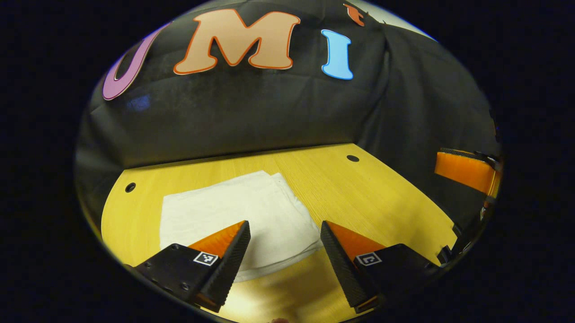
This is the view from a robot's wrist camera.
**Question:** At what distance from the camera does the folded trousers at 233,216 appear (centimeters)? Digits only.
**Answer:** 24

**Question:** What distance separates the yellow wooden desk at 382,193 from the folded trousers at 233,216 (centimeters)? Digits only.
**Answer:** 36

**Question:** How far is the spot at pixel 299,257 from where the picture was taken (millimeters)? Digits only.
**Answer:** 173

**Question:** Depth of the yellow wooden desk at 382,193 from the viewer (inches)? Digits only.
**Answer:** 12

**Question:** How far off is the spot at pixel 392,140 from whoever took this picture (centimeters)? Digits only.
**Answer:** 52

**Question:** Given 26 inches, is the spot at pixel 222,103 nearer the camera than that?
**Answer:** yes

